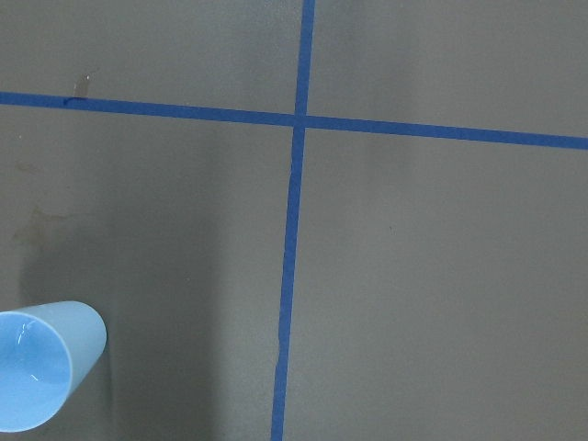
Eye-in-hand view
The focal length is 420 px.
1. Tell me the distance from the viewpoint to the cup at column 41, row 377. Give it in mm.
333 mm.
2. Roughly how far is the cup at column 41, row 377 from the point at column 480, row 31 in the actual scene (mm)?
462 mm.
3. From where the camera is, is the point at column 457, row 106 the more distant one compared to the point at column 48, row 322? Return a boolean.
True
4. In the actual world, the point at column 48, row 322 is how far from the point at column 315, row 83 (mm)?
269 mm.
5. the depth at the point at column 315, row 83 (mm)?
360 mm.
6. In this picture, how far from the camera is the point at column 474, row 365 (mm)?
373 mm.
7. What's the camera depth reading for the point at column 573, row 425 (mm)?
378 mm.
